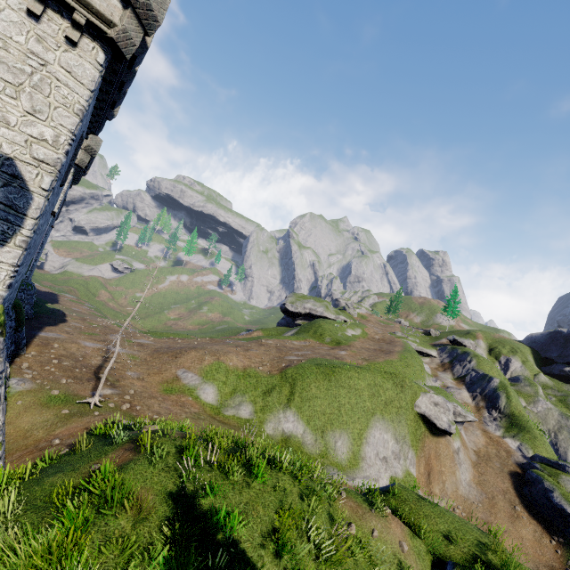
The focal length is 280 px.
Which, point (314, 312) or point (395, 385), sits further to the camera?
point (314, 312)

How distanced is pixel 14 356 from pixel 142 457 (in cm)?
1293

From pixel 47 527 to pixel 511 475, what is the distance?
100 feet

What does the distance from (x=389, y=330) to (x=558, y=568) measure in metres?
37.0

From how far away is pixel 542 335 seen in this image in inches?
2087

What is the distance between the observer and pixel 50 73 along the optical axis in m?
9.38

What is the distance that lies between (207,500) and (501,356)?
5725cm

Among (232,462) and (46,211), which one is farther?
(46,211)

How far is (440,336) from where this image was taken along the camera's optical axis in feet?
189

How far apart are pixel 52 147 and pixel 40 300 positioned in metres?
42.1

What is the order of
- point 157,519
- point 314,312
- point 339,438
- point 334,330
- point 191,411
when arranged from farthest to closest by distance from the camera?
point 314,312, point 334,330, point 339,438, point 191,411, point 157,519

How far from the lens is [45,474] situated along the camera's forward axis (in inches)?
344

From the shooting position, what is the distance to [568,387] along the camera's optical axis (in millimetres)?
42594

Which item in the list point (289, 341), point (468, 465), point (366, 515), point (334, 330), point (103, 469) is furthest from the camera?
point (334, 330)

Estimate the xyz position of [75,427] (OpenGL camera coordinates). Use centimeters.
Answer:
(-920, -623, -1250)

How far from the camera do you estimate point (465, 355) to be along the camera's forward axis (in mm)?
42438

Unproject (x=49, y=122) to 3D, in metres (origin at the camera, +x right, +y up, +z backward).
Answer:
(-7.85, 5.41, -9.49)

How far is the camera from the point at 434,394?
23828 mm

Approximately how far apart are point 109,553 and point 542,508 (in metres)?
27.9

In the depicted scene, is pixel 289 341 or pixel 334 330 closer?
pixel 289 341

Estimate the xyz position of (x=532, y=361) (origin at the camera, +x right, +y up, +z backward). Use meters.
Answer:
(41.60, -12.82, -47.97)

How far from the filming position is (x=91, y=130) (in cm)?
1719

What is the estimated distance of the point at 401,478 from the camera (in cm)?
2048
